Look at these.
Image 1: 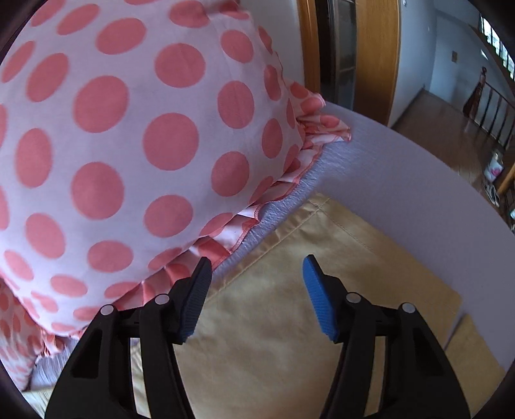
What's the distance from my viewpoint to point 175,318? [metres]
approx. 0.064 meters
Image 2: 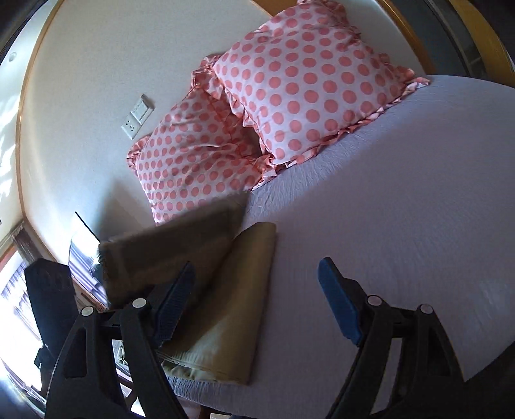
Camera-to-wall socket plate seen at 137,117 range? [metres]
approx. 0.605 meters
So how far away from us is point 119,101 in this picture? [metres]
approx. 0.574 meters
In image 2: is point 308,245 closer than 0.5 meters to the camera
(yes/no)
yes
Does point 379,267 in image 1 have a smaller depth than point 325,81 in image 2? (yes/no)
yes
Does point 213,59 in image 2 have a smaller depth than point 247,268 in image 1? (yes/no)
no
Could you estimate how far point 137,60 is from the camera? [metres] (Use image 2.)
approx. 0.481 meters
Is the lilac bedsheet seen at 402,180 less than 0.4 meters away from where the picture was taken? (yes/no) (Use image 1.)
yes
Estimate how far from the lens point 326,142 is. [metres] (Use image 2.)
approx. 0.382 meters
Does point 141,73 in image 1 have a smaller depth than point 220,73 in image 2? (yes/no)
yes
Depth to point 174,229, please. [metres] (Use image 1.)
approx. 0.112 meters
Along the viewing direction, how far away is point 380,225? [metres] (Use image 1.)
approx. 0.144 meters
